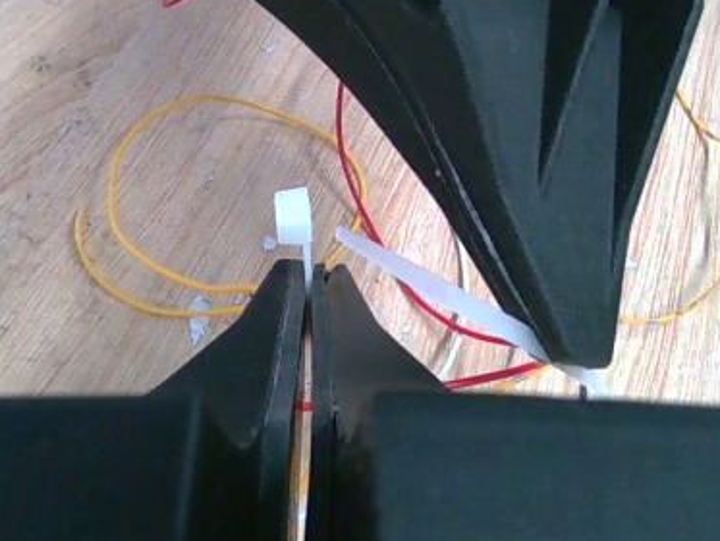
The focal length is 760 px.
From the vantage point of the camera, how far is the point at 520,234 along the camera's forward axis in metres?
0.14

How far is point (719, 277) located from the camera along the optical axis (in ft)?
0.87

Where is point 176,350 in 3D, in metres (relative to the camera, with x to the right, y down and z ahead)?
(-0.057, 0.025, 0.234)

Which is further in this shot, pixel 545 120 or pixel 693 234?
pixel 693 234

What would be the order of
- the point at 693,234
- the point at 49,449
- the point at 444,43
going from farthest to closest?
the point at 693,234 → the point at 444,43 → the point at 49,449

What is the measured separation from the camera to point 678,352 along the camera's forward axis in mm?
249

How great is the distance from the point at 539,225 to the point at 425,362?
0.345 ft

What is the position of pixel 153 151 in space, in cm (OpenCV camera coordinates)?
(-7.6, -4.4, 27.1)

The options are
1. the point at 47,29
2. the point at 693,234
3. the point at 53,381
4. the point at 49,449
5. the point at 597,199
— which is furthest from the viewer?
the point at 47,29

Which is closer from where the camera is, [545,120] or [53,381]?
[545,120]

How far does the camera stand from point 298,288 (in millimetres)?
125

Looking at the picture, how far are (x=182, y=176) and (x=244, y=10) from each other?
9.0cm

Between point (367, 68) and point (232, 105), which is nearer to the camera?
point (367, 68)

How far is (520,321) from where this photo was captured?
0.496ft

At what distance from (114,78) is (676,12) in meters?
0.21

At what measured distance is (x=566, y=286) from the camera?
14.6 centimetres

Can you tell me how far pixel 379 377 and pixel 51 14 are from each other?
27.9cm

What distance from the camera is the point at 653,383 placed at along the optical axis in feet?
0.80

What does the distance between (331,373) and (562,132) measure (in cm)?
7.6

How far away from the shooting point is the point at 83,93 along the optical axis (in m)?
0.28

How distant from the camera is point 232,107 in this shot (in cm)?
28.4

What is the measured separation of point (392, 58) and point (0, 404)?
11.1 centimetres

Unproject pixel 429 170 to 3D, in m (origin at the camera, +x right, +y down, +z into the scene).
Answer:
(0.013, -0.019, 0.146)
